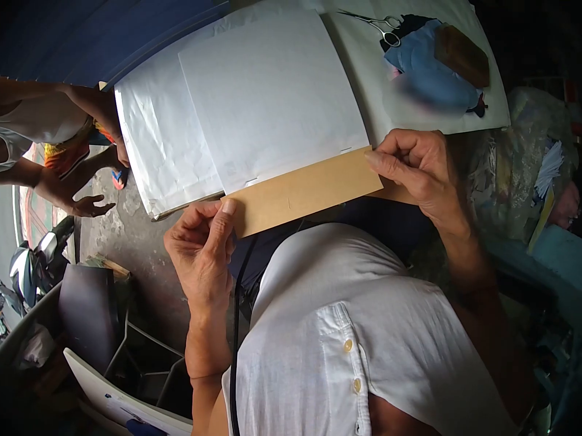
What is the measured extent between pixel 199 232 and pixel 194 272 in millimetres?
48

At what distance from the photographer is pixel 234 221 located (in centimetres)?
21.7

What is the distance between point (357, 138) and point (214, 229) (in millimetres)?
169

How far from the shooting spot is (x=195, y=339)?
0.814 ft

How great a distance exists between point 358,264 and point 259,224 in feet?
0.535

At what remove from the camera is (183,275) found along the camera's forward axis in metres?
0.200

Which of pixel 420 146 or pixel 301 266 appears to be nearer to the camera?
pixel 420 146

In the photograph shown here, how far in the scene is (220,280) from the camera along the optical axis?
205 millimetres

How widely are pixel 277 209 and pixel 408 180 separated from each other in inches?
5.11

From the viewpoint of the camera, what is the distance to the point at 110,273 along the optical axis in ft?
3.020

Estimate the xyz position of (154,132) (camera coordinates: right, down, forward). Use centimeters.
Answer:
(-15.6, -9.7, 20.6)

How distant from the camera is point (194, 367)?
0.912 feet

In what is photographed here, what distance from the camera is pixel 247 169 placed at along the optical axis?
0.215 m

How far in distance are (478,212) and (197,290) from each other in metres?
0.951

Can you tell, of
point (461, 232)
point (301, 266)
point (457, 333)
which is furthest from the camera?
point (301, 266)

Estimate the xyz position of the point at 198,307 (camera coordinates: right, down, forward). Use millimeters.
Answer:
(-99, 96, 209)

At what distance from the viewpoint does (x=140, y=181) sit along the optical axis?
0.223 meters

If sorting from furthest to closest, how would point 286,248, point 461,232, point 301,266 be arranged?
point 286,248 > point 301,266 > point 461,232

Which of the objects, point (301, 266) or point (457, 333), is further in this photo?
point (301, 266)

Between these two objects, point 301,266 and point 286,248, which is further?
point 286,248

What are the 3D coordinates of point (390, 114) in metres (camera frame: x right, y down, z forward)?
(0.113, -0.118, 0.216)

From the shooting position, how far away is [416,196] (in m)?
0.177

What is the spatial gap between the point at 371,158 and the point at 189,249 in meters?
0.199
